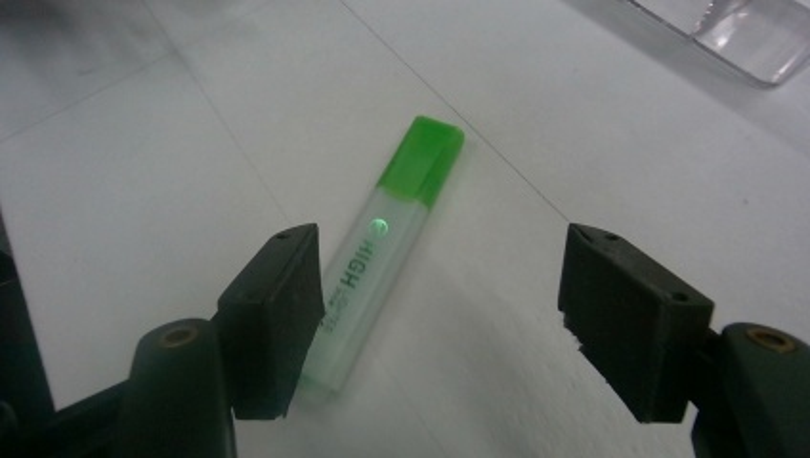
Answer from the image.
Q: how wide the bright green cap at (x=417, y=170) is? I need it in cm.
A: 2.2 cm.
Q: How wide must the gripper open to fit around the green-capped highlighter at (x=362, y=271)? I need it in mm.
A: 23 mm.
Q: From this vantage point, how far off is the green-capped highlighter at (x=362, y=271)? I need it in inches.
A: 5.9 in.
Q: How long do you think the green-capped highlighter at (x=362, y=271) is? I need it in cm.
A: 11.5 cm.
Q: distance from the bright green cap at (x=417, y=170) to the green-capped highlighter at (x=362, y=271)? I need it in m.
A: 0.046 m.
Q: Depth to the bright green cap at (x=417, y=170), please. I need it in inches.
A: 6.5 in.
